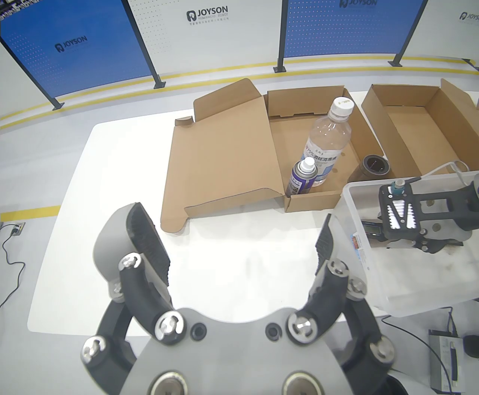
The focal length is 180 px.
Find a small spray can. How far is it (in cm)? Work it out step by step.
Pixel: (301, 180)
Endpoints: (291, 173), (314, 181)
Span in the image = √((314 − 291)² + (181 − 173)²) = 24 px
Real span ≈ 4.2 cm
Depth = focal length × real span ÷ span in the image = 180 × 4.2 ÷ 24 = 31.5 cm
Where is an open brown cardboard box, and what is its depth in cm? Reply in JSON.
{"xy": [310, 109], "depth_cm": 48.9}
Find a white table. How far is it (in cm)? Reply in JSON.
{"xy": [112, 157], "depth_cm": 50.6}
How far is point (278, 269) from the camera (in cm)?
33.4
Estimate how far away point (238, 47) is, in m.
1.937
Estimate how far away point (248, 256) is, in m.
0.350
